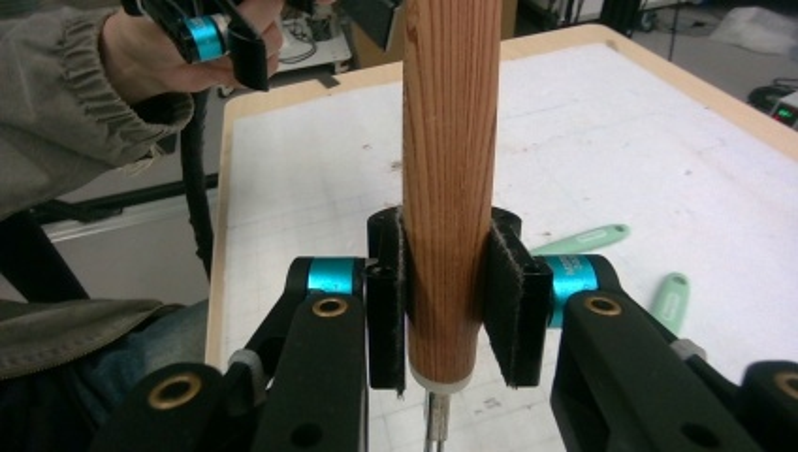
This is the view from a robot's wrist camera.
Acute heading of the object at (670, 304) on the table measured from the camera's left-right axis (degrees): 55°
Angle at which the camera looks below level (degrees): 45°
